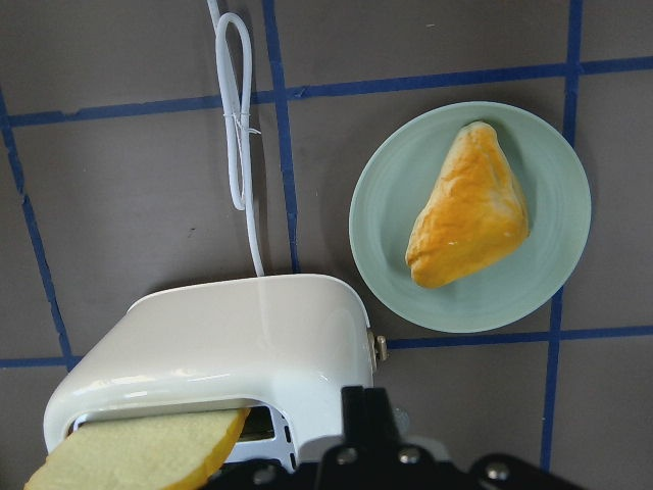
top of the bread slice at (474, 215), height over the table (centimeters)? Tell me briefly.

Its top is 5.1 centimeters up.

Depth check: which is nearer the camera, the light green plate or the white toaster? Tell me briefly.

the white toaster

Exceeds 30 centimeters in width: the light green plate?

No.

